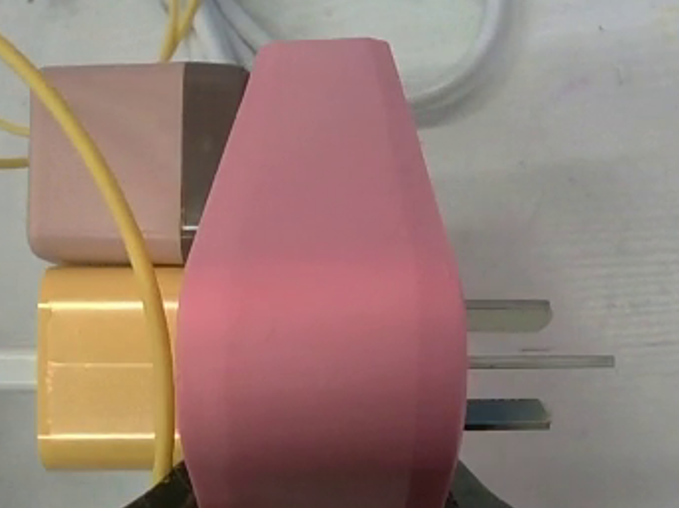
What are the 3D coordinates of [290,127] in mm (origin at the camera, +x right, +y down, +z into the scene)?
(-8, -19, 124)

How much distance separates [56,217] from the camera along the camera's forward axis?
0.508ft

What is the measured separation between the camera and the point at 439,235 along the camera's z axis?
9.3 centimetres

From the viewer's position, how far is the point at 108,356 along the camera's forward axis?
0.15m

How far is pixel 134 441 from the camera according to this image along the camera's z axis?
150 mm

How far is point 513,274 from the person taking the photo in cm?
24.9

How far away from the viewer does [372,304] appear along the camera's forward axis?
8.3 cm

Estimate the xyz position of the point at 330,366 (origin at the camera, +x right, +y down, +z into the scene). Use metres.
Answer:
(-0.001, 0.012, 0.081)

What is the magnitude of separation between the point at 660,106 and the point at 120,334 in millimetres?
177

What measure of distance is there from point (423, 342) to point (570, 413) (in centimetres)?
16.8

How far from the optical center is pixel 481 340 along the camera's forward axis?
0.819 ft

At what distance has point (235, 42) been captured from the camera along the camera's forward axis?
0.888ft

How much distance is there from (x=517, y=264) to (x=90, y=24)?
207mm

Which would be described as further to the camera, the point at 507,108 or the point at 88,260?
the point at 507,108

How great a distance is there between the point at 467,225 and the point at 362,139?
5.69 inches

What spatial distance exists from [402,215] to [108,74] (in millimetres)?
90

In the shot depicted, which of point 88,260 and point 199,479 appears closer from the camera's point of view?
point 199,479

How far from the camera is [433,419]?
83 mm

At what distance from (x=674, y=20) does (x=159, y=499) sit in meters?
0.22

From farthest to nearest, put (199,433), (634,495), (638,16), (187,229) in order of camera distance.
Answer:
(638,16) → (634,495) → (187,229) → (199,433)

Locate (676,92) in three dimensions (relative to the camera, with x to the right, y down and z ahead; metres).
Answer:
(0.101, -0.048, 0.241)

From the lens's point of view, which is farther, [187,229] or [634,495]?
[634,495]

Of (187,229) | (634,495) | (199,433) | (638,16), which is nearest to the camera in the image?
(199,433)
